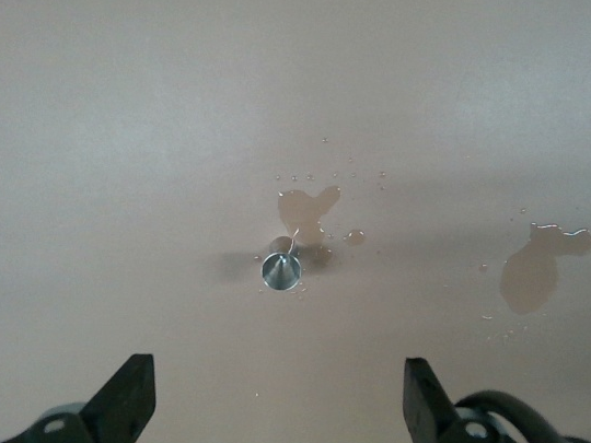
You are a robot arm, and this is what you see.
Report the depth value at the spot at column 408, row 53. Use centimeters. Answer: Approximately 57.9 cm.
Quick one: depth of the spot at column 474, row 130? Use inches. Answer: It's roughly 23.5 in from the lens.
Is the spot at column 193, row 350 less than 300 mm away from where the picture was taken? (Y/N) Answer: N
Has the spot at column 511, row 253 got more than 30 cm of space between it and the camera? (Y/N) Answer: Y
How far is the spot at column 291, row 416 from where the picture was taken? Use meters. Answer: Maybe 0.664 m.
